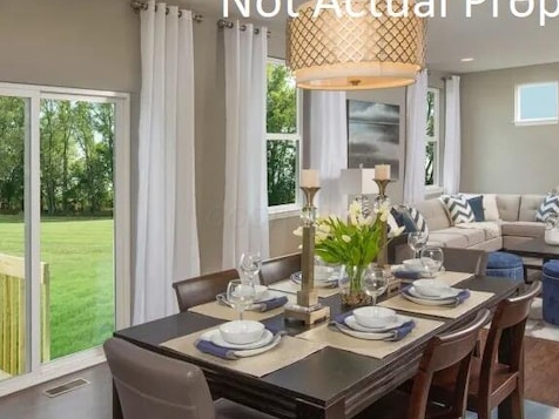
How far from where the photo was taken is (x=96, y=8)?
3.96 m

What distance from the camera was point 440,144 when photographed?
878 cm

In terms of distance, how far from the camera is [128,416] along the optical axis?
5.97 ft

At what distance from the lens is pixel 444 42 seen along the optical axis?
6.20 meters

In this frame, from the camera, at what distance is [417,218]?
252 inches

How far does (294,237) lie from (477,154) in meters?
4.40

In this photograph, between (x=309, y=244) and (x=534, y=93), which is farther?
(x=534, y=93)

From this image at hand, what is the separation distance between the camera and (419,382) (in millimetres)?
1831

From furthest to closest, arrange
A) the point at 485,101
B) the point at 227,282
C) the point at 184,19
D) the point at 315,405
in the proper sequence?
the point at 485,101
the point at 184,19
the point at 227,282
the point at 315,405

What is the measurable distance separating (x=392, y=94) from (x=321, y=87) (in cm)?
482

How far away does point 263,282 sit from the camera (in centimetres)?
317

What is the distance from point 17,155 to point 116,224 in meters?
0.88

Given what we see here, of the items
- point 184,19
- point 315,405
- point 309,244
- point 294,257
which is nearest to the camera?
point 315,405

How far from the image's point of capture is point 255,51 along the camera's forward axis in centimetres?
505

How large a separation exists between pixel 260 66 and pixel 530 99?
5057mm

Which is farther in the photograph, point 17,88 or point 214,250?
point 214,250

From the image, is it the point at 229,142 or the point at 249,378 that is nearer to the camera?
the point at 249,378

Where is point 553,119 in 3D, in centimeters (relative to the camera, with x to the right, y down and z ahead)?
(389, -128, 812)

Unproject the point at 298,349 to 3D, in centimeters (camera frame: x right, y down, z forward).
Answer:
(7, 48, 197)

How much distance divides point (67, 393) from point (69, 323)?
26.9 inches

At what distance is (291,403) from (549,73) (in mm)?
7822

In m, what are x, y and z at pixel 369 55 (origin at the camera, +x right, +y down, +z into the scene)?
(0.35, -0.60, 2.25)

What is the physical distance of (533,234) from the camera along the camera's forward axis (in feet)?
23.6
